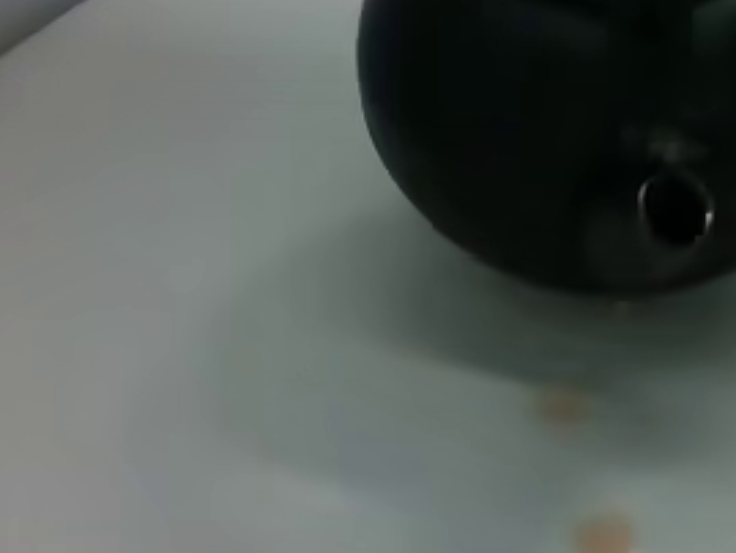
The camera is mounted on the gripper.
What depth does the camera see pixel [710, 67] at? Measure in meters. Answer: about 0.372 m
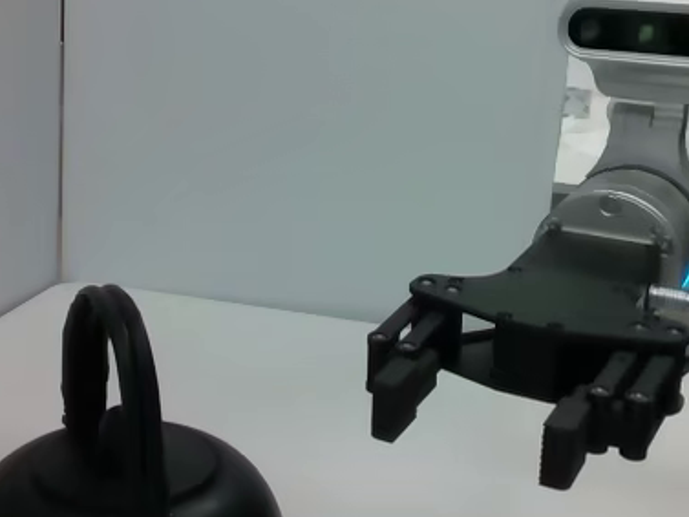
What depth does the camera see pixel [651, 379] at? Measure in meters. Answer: about 0.377 m
